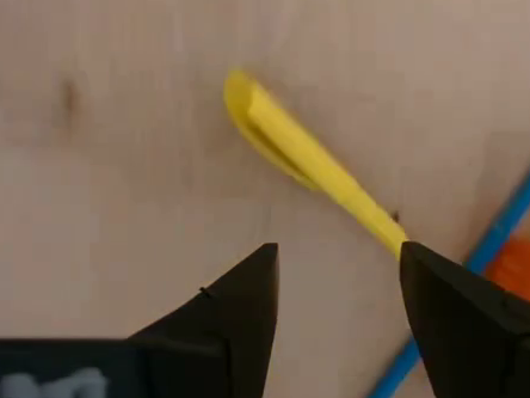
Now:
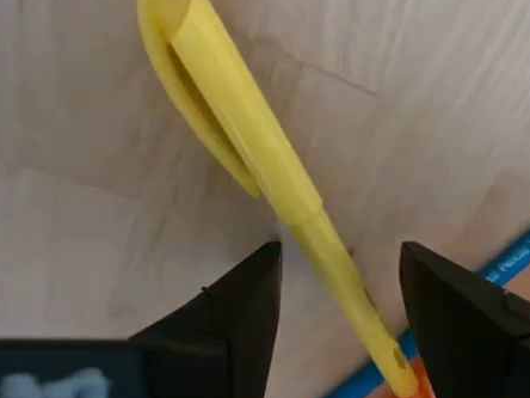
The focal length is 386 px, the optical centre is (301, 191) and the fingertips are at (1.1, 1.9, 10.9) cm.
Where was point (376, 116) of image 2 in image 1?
[384, 109]
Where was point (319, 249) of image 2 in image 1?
[361, 221]
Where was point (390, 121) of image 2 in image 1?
[394, 110]
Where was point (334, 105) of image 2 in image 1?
[356, 112]
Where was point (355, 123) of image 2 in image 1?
[373, 120]
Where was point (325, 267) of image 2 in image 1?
[370, 233]
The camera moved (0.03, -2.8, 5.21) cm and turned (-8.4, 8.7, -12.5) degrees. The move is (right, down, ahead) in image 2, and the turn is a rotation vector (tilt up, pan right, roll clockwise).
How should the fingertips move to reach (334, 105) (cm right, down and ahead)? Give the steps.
Same point in image 1: (356, 112)
Lens distortion: small
Corrected for the turn = (356, 112) rotated by (8.4, -8.7, 12.5) degrees = (321, 61)
Shift in y = 61 - 105 = -44 px
Pixels from centre = 61 - 191 = -130 px
Depth = (focal length * move down - pixels from centre * move ahead) / shift = (386 * (-2.8) - (-130) * 5.21) / (-44) = (-1080.8 - (-677.3)) / (-44) = -403.5 / (-44) = 9.2 cm
Right of the camera = (x - centre x) * depth / focal length = (334 - 301) * 9.2 / 386 = 0.8 cm
Down from the camera = (y - centre y) * depth / focal length = (105 - 191) * 9.2 / 386 = -2.0 cm
Offset = (right, down, depth) - fingertips = (0.8, -2.0, 9.2) - (1.1, 1.9, 10.9) = (-0.3, -3.9, -1.7) cm
Between the fingers? no
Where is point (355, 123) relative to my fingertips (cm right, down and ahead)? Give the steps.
Same point in image 1: (373, 120)
Lens distortion: small
Corrected for the turn = (373, 120) rotated by (8.4, -8.7, 12.5) degrees = (335, 73)
Shift in y = 73 - 123 = -50 px
Pixels from centre = 73 - 191 = -118 px
Depth = (focal length * move down - pixels from centre * move ahead) / shift = (386 * (-2.8) - (-118) * 5.21) / (-50) = (-1080.8 - (-614.78)) / (-50) = -466.02 / (-50) = 9.3 cm
Right of the camera = (x - centre x) * depth / focal length = (355 - 301) * 9.3 / 386 = 1.3 cm
Down from the camera = (y - centre y) * depth / focal length = (123 - 191) * 9.3 / 386 = -1.6 cm
Offset = (right, down, depth) - fingertips = (1.3, -1.6, 9.3) - (1.1, 1.9, 10.9) = (0.2, -3.5, -1.6) cm
Between the fingers? no
